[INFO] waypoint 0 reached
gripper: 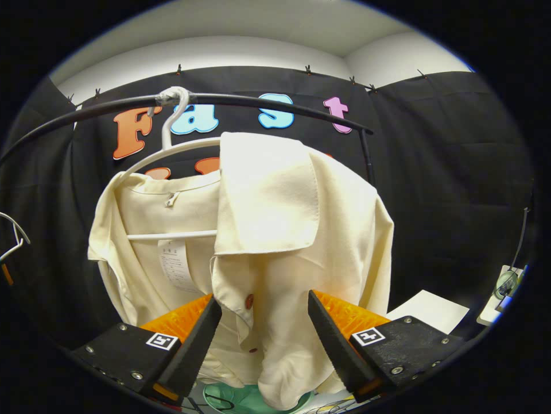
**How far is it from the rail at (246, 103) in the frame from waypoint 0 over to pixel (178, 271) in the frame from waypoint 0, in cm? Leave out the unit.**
27.5

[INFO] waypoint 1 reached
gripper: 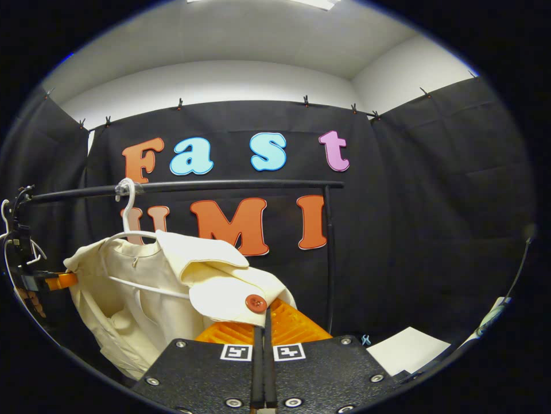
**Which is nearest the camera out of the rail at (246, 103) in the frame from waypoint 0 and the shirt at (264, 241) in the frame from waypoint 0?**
shirt

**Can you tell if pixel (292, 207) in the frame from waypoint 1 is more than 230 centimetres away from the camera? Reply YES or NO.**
NO

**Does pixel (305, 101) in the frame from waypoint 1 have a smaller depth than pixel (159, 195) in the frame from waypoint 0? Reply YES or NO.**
NO

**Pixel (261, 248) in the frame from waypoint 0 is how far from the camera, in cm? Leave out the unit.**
10.3

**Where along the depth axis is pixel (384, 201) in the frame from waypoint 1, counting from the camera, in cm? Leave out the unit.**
117.3

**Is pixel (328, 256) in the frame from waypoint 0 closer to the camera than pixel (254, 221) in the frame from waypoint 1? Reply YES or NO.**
YES

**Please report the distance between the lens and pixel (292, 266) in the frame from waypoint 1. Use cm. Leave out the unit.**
98.5

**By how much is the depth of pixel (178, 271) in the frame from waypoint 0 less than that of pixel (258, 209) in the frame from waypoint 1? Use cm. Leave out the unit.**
79.6

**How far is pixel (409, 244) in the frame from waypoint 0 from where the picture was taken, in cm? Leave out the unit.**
108.7

